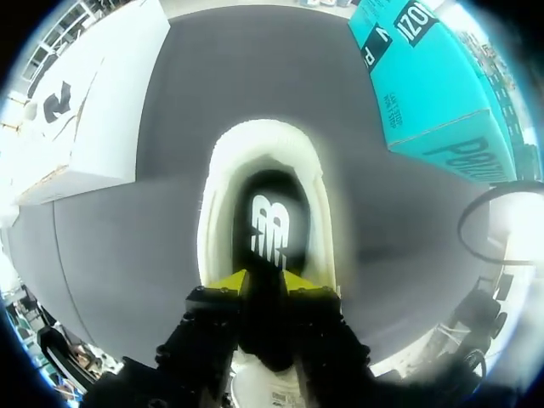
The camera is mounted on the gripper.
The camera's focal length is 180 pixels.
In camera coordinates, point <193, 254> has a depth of 7 in.
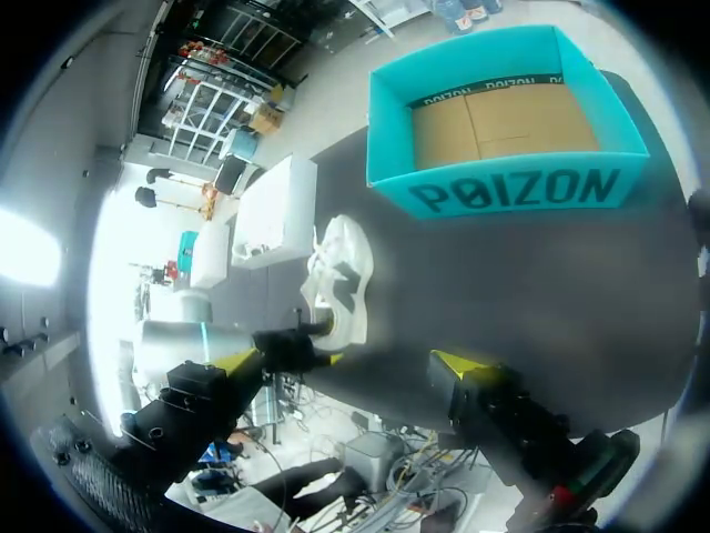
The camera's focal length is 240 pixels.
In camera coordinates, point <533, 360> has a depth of 10 in.
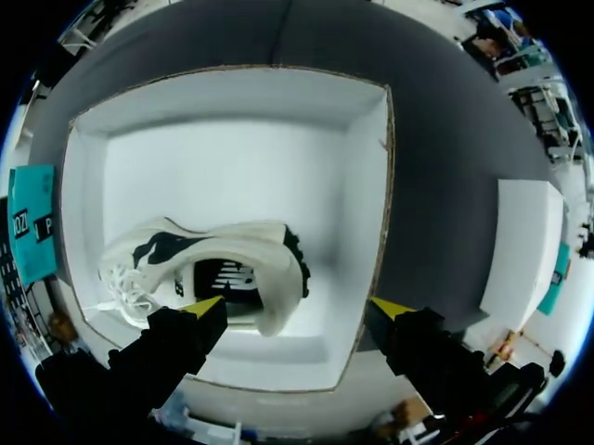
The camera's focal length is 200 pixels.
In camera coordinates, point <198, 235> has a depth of 8 in.
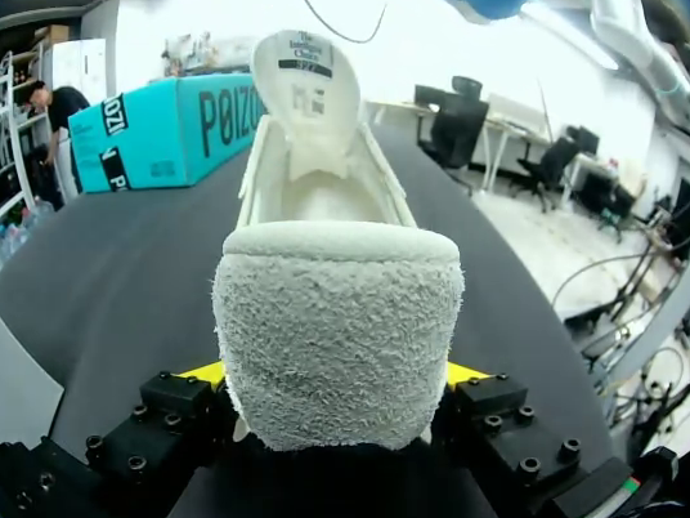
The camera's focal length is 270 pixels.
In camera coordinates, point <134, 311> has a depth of 6 in.
